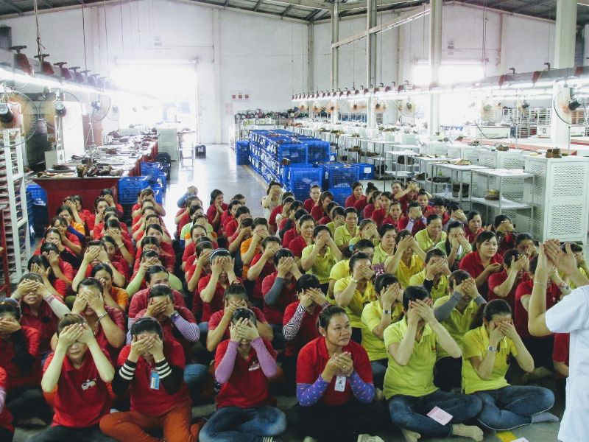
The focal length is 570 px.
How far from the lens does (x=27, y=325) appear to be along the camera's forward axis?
14.7 feet

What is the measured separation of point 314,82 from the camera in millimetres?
29865

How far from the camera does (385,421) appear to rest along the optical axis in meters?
3.88

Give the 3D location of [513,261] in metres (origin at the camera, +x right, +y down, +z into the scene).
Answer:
(1.91, 0.36, 5.02)

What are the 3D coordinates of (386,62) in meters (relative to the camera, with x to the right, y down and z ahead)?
(4.64, -8.03, 29.13)

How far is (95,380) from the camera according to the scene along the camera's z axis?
3642 mm

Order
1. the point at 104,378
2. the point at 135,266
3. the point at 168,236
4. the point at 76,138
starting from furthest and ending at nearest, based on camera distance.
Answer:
the point at 76,138
the point at 168,236
the point at 135,266
the point at 104,378

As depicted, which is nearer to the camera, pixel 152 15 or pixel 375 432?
pixel 375 432

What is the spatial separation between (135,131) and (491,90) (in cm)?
1716

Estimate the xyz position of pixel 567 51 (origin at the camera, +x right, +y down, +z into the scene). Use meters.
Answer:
(5.38, -3.33, 11.36)

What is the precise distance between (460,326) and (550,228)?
5450 mm

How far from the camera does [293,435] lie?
160 inches

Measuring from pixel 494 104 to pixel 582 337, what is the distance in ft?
33.0

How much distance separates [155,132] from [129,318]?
20.2 meters

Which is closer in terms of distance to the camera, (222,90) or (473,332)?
(473,332)

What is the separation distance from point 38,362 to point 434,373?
300 cm

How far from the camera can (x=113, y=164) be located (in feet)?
42.0

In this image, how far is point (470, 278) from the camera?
439cm

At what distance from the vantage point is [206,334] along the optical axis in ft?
16.4

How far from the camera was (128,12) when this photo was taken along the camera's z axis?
88.7 ft

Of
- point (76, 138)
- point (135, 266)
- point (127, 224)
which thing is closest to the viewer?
point (135, 266)

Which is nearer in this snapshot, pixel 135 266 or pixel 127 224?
pixel 135 266

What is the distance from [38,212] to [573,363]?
10.6 meters
